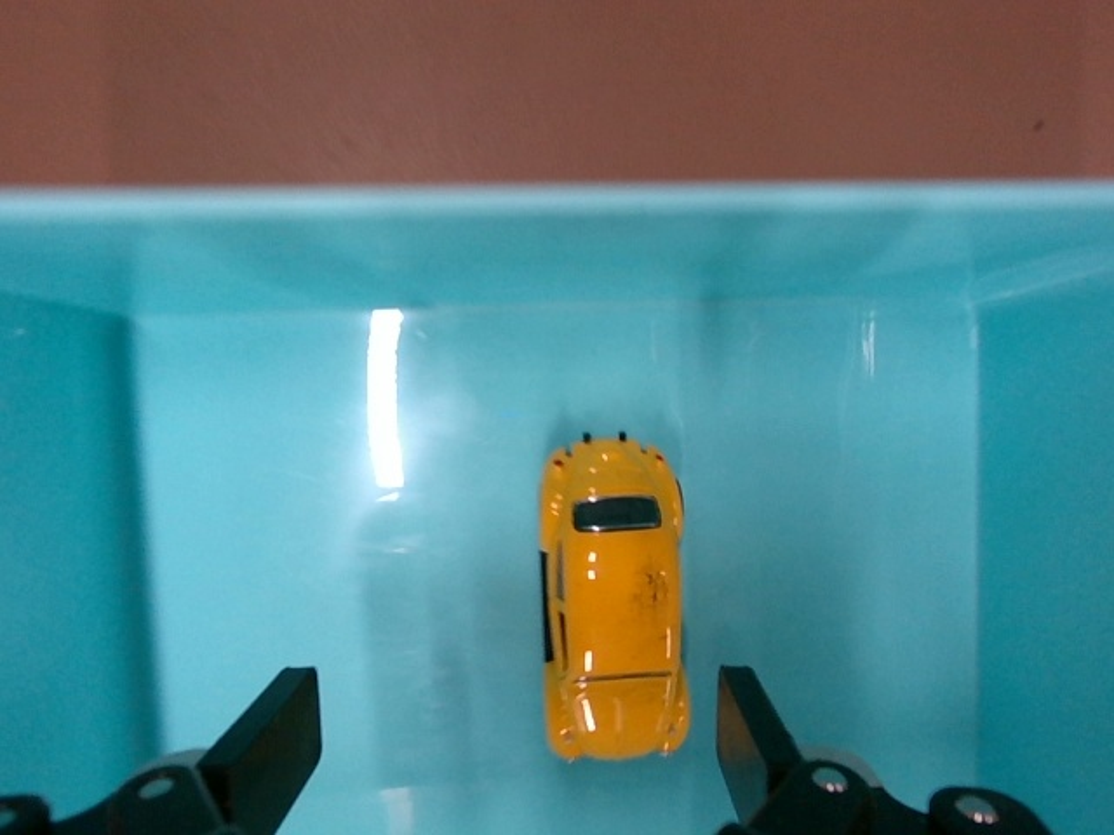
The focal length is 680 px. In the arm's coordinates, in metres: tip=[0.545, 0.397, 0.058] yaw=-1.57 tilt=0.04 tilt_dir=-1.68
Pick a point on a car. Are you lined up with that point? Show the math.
Car: pixel (613, 601)
Where the gripper would land: (525, 587)
Gap right in the image ~ 0.026 m
Gap up in the image ~ 0.009 m (measured parallel to the ground, though from here the point appears below the landing spot)
Image right, in the arm's axes = (cos(yaw), sin(yaw)) = (cos(-1.57), sin(-1.57)) = (0.001, -1.000)
Image up, in the arm's axes = (-sin(yaw), cos(yaw)) = (1.000, 0.001)
Move = gap right * image right + gap up * image up = 0.026 * (0.001, -1.000) + 0.009 * (1.000, 0.001) = (0.009, -0.026) m
New position = tip + move = (0.545, 0.397) + (0.009, -0.026) = (0.554, 0.371) m
Distance to move = sqrt(0.009**2 + (-0.026)**2) = 0.028 m
Lined up (within 0.02 m)? 0.028 >= 0.02, so no
